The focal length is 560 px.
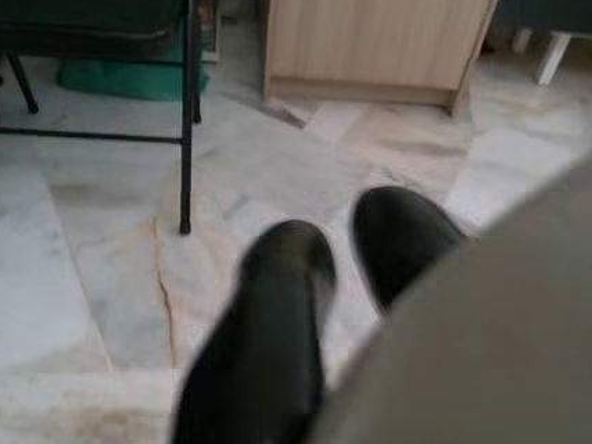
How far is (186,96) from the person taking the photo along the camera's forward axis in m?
1.026

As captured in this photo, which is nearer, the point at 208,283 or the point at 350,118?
the point at 208,283

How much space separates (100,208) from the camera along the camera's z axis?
1.117 metres

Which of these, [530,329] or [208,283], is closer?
[530,329]

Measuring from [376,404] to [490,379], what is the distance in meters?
0.014

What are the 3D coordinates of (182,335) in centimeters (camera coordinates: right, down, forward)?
(-18.8, 18.8, 92.2)

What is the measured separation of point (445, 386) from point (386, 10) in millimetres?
1442

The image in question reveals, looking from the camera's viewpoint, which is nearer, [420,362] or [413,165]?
[420,362]

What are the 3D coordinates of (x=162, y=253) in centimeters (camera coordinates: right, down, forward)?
(-24.9, 5.9, 105.1)

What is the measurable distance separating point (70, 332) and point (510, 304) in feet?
3.072

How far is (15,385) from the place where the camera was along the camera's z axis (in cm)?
82.2

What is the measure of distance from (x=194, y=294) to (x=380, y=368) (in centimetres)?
94.4

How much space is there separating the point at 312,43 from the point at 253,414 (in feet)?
4.694

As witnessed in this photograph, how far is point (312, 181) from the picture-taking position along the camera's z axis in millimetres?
1281

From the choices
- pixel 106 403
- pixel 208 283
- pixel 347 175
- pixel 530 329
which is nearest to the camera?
pixel 530 329

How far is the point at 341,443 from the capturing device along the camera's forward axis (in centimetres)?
6.5

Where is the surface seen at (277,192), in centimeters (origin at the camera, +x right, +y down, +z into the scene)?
(-3.9, -6.4, 123.4)

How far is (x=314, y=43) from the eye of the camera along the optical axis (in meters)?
1.425

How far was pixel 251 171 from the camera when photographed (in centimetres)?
127.7

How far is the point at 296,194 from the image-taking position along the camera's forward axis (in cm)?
123.5

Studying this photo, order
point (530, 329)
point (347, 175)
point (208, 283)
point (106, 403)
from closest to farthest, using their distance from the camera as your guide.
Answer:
point (530, 329) → point (106, 403) → point (208, 283) → point (347, 175)

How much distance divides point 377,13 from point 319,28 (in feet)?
0.479

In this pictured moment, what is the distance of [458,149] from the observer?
146.2 cm
